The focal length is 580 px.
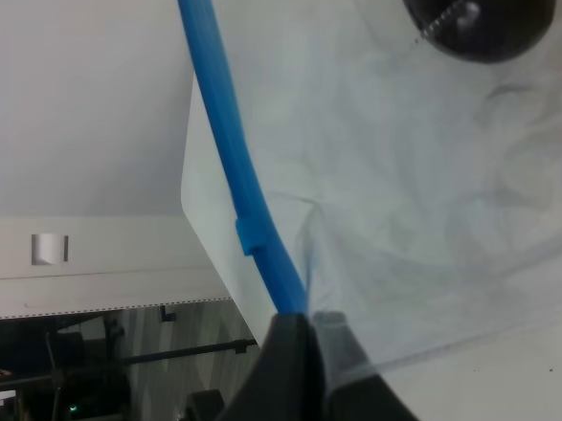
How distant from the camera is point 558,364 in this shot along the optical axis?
0.240 m

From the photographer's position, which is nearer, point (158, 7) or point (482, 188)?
point (482, 188)

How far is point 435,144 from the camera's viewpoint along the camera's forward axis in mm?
305

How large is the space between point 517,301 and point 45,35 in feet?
1.955

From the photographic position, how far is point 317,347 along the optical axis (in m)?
0.101

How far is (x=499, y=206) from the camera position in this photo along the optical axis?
0.878 ft

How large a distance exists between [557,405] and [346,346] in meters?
0.182

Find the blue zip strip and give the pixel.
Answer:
(230,146)

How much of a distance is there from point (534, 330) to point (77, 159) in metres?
0.705

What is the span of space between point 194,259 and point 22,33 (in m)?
0.967

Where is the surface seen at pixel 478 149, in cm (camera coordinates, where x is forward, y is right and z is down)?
(27.8, 9.4, -2.9)

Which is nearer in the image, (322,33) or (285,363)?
(285,363)

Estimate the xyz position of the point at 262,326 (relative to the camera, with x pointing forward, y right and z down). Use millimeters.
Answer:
(538, -17, 107)

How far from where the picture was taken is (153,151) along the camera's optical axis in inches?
33.69

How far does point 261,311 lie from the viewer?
1.763 ft

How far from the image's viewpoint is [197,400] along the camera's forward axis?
546 millimetres

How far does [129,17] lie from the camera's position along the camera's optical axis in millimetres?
677

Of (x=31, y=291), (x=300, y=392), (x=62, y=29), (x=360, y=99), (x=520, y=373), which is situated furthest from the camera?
(x=31, y=291)
